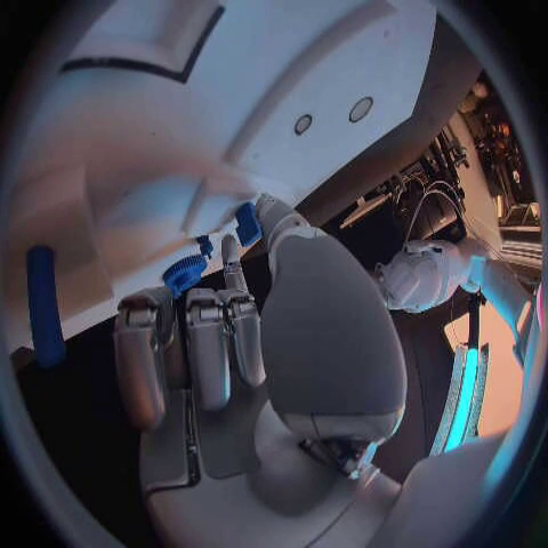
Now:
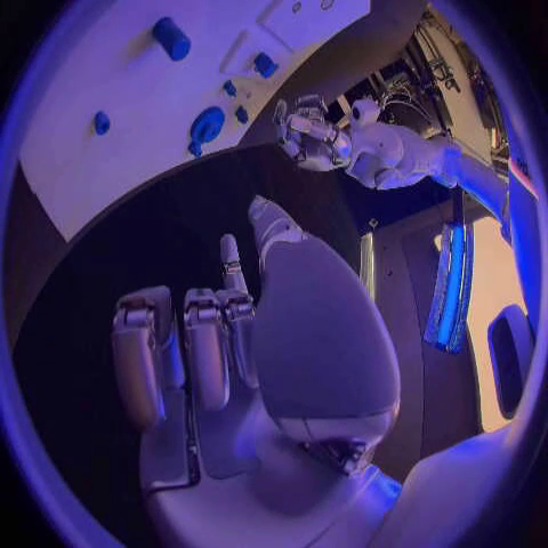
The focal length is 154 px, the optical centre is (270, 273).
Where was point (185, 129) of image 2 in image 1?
[154, 278]
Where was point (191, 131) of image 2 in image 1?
[163, 278]
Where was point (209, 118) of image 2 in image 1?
[182, 271]
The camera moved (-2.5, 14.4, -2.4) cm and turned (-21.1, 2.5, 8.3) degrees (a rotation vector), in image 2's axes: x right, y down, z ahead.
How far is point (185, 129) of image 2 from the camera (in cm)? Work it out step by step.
Same point in image 1: (154, 278)
Lens distortion: too large to triangulate
Depth by eye ≈ 17.3 cm
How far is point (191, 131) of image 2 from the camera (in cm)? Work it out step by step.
Same point in image 1: (163, 278)
Lens distortion: too large to triangulate
Depth by eye ≈ 18.6 cm
